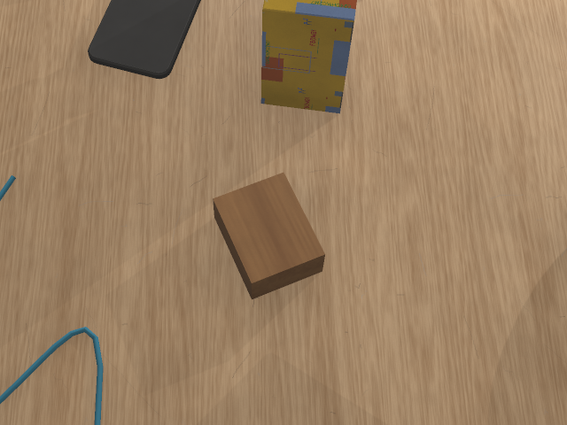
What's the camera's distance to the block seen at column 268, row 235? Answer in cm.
64.8 centimeters
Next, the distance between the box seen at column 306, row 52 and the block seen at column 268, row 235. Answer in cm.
13.8 centimeters
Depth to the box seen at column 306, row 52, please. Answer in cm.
66.7 centimeters
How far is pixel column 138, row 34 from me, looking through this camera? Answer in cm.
75.3 centimeters
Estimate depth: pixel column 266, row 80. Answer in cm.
70.4 centimeters
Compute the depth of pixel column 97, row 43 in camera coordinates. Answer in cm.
74.8 centimeters
